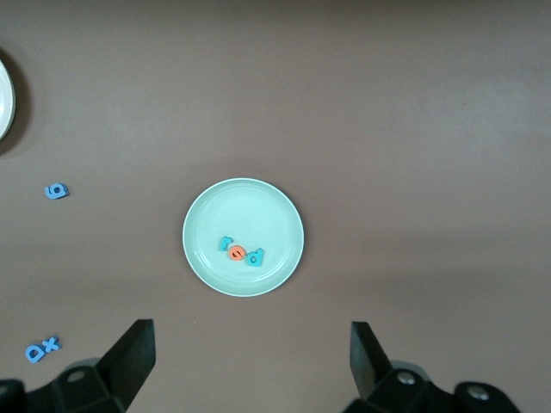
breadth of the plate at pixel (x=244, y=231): 19.9 cm.
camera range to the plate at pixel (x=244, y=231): 56.4 cm.
